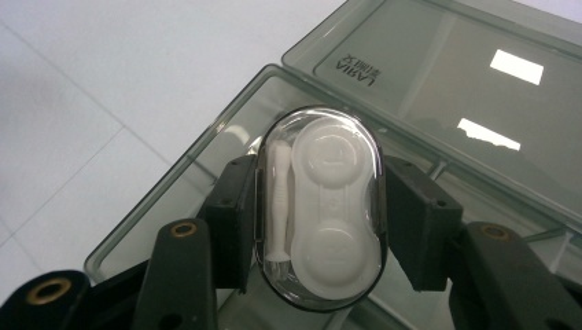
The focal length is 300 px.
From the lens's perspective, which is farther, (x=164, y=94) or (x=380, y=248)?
(x=164, y=94)

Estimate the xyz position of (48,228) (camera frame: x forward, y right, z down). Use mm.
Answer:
(180, -147, 39)

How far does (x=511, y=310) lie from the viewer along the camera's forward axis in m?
0.046

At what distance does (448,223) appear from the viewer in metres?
0.067

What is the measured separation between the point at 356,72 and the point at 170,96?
126mm

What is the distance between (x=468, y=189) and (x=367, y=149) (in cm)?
10.4

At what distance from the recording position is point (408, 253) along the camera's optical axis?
0.076m

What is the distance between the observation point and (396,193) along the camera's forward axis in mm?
82

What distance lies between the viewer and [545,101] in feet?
0.564

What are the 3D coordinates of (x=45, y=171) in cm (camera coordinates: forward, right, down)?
(19.6, -16.2, 0.4)

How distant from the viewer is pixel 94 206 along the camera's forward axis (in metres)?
0.182

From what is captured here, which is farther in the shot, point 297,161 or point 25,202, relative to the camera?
point 25,202

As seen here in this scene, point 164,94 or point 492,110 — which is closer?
point 492,110

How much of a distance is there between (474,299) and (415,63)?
0.164m

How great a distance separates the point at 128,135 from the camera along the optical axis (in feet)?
0.653

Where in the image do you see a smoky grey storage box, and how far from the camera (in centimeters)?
(170, 200), 17.8 centimeters

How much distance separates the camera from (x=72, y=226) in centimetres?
17.9

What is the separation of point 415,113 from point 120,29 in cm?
23.3
